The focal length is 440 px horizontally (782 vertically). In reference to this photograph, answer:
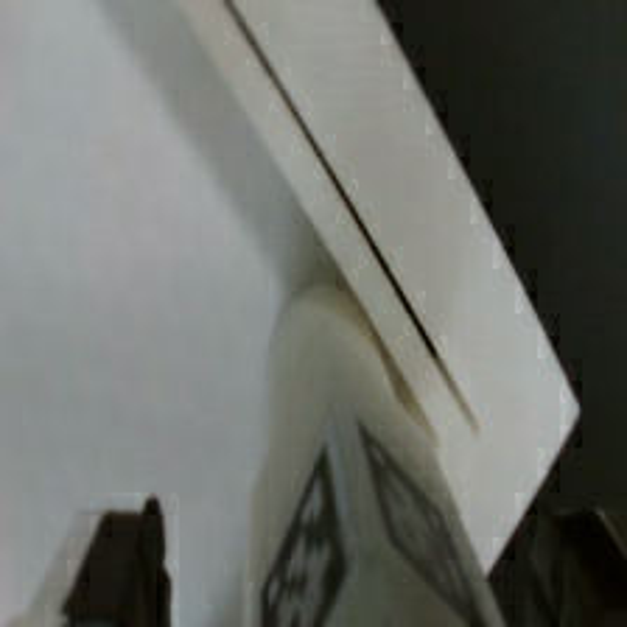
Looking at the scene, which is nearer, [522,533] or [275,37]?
[275,37]

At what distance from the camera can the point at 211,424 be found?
0.129 metres

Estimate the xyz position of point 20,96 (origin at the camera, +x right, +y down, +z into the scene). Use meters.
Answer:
(-0.073, -0.029, 0.109)

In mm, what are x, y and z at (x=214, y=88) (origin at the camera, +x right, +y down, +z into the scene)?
(-27, -32, 114)

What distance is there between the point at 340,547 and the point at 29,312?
0.100 meters

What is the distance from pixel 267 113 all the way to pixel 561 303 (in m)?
0.100

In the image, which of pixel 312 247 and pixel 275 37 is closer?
pixel 275 37

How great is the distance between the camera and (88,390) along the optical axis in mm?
123

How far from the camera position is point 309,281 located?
12.5cm

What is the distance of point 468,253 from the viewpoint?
10.3cm

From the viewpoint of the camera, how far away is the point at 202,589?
0.138 m

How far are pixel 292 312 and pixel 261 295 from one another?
10 mm

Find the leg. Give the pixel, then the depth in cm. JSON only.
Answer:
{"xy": [351, 491], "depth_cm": 6.3}

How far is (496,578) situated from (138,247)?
0.130 meters

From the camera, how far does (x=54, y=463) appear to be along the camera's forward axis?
12.6 cm

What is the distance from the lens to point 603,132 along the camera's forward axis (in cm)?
13.1

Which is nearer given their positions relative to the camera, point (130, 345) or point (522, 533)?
point (130, 345)

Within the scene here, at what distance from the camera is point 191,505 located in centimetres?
13.3
